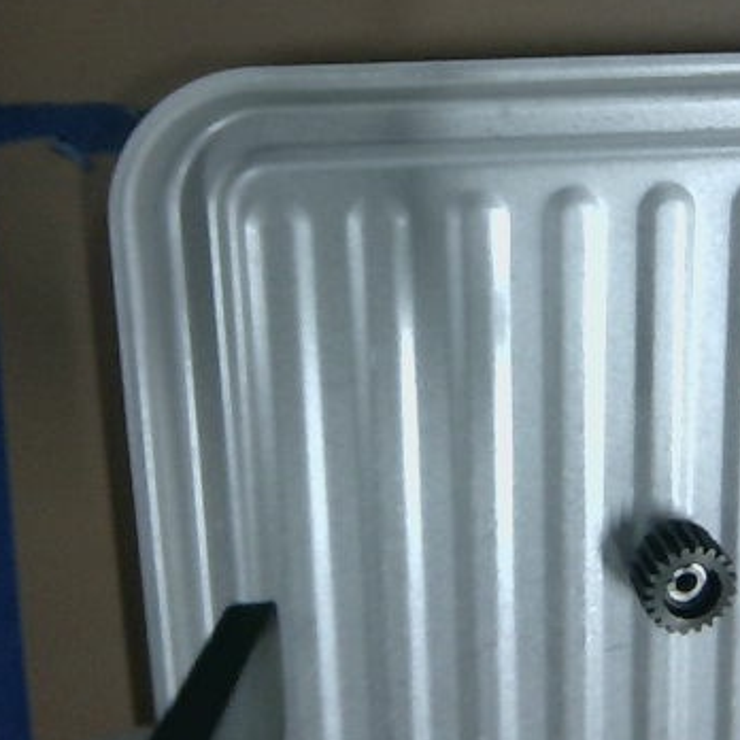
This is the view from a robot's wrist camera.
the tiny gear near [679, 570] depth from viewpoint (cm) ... 21.9
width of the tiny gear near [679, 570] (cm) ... 2.3
